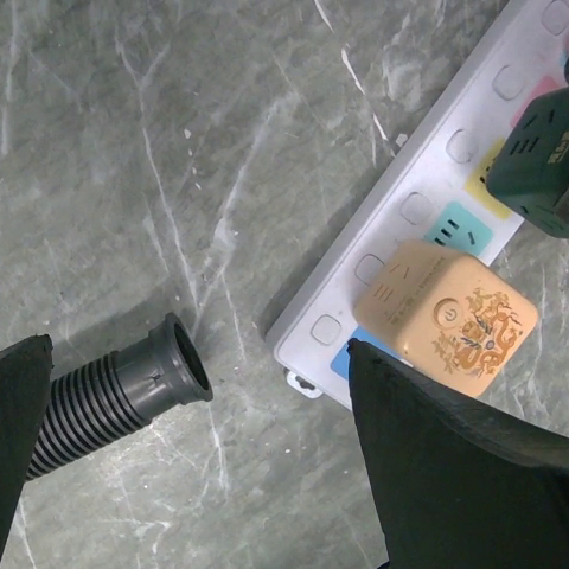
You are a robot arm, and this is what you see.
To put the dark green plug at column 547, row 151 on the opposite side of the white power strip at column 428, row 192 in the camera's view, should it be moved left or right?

left

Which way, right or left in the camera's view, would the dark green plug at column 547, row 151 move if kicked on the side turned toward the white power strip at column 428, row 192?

right

